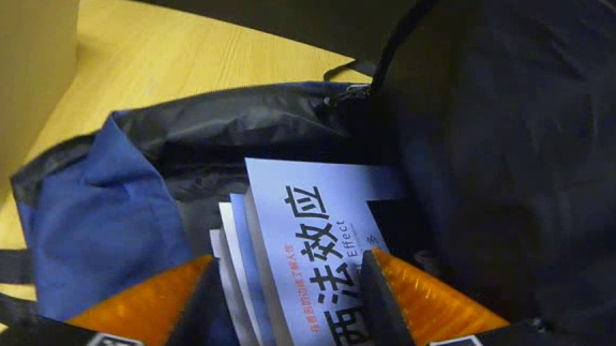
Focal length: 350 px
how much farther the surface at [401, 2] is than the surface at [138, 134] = 0.226 m
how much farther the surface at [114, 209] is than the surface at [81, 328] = 0.107 m
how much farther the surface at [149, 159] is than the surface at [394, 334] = 0.102 m
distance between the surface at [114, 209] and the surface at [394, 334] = 0.165 m
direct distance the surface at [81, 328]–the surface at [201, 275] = 0.063 m
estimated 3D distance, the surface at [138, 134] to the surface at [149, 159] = 0.020 m
